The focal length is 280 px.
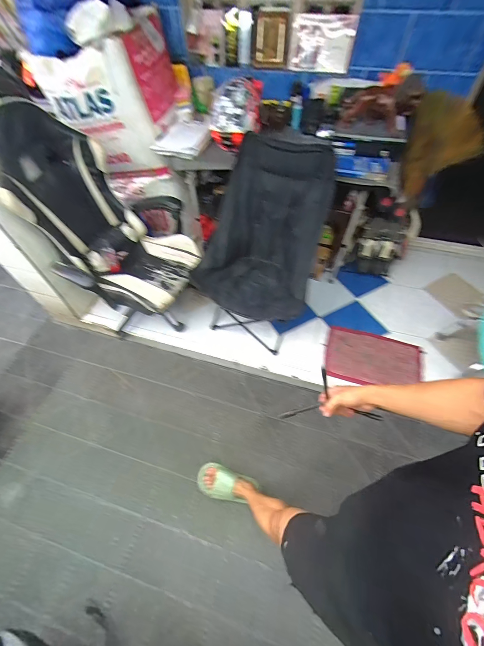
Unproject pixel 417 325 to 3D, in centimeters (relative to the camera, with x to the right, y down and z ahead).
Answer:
(107.9, 1.4, 169.4)

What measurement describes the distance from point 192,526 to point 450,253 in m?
2.501

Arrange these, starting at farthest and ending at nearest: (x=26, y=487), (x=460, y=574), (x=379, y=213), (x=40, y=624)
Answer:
(x=379, y=213)
(x=26, y=487)
(x=40, y=624)
(x=460, y=574)

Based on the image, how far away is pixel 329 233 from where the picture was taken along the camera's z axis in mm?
1709

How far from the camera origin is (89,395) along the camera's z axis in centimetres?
159.0

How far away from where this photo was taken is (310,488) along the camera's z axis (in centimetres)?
130.5

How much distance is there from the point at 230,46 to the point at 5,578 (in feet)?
9.055

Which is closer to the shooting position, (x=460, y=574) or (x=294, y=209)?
(x=460, y=574)

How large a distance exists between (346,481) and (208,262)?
1261mm

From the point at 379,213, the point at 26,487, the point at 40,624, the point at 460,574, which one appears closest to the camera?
the point at 460,574

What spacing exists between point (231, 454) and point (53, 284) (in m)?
1.312

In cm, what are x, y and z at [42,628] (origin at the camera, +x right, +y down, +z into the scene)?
(-75.0, 114.8, 106.5)

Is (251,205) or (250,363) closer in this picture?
(251,205)

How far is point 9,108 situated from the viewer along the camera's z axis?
43.30 inches

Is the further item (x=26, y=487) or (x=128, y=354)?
(x=128, y=354)

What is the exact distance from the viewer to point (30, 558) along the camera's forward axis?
118.1cm

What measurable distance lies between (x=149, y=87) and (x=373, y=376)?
1.924m

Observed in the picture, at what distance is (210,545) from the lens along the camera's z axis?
3.912 ft

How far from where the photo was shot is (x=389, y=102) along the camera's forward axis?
135.8 cm

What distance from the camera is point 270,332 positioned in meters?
1.669

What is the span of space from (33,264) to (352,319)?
5.875ft

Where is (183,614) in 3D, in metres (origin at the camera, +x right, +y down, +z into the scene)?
(-0.222, 1.105, 1.070)

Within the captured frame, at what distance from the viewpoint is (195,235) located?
193.9 cm
